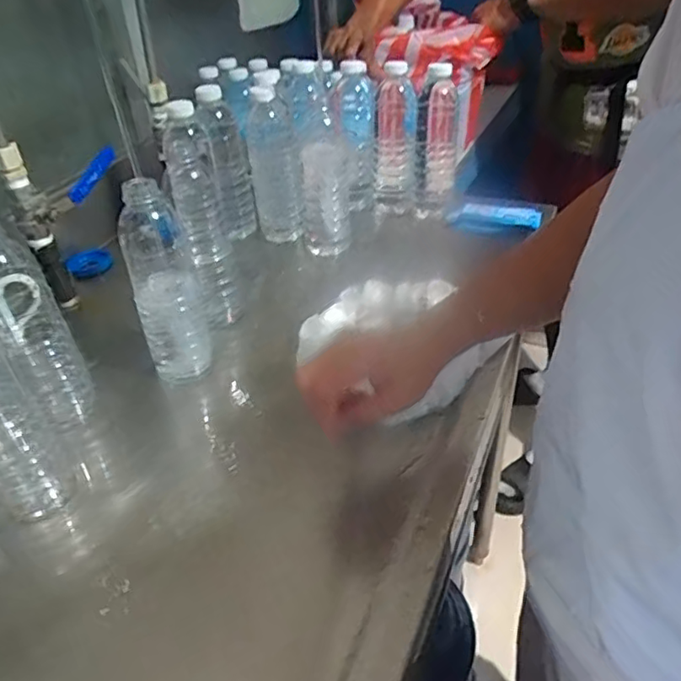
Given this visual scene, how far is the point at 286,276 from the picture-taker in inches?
30.64

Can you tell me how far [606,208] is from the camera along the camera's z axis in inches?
12.94

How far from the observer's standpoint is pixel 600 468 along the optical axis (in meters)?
0.285

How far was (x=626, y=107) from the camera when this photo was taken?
1017mm

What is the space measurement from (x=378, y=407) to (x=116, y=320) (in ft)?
1.385

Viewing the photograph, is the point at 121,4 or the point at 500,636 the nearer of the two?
the point at 121,4

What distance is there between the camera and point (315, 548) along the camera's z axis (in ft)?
1.526

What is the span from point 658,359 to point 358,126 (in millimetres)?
662

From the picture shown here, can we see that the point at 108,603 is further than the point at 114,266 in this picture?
No

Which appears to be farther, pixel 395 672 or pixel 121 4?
pixel 121 4

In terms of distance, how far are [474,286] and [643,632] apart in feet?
0.884

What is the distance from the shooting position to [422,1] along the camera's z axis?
1194 millimetres

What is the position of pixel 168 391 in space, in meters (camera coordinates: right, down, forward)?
(-0.180, 0.053, 0.615)

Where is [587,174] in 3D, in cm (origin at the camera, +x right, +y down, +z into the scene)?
(45.2, -30.5, 108.2)

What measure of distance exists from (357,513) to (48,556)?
0.247 metres

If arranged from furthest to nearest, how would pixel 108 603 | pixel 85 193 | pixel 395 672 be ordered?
1. pixel 85 193
2. pixel 108 603
3. pixel 395 672

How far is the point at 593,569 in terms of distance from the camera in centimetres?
28.7

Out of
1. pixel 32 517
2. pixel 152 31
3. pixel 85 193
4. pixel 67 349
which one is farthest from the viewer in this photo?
pixel 152 31

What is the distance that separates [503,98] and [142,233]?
1.141 m

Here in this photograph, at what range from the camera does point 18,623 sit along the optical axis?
42.8 cm

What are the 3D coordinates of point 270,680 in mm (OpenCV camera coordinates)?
(-45, 220, 383)

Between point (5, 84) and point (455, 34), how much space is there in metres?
0.719

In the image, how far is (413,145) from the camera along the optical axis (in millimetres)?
834
